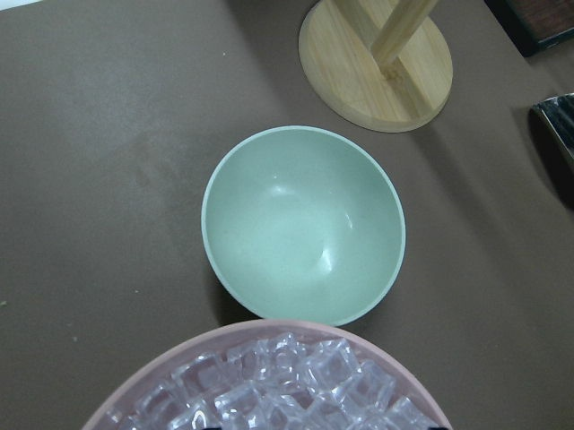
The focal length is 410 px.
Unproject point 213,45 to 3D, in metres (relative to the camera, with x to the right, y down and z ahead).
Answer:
(-0.064, -0.143, 0.351)

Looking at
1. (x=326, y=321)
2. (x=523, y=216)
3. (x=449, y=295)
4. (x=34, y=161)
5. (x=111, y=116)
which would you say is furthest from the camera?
(x=523, y=216)

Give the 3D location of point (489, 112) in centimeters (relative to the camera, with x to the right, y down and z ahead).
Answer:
(19.4, -9.8, 40.0)

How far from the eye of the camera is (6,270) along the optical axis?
26.8 centimetres

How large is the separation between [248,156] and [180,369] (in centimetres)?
13.9

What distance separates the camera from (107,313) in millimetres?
274

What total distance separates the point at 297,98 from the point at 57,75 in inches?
7.37

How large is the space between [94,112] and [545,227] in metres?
0.395

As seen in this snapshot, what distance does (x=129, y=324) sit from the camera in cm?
27.6

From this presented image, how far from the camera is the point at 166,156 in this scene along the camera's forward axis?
1.032ft

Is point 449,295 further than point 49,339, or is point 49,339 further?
point 449,295

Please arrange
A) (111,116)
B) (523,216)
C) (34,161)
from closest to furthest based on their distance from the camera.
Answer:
(34,161) < (111,116) < (523,216)

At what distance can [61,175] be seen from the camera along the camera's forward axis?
29.3 centimetres

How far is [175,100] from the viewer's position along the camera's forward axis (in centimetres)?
32.9

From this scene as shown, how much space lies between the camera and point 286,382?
0.717 ft

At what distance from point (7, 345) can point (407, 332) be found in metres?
0.273

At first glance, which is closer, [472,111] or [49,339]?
[49,339]

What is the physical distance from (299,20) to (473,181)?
216mm

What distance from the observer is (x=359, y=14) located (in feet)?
1.257

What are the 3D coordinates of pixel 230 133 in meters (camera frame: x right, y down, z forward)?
(-0.046, -0.064, 0.332)

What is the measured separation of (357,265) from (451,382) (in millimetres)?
118

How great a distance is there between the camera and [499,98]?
1.339 feet

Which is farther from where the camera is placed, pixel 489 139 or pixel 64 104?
pixel 489 139
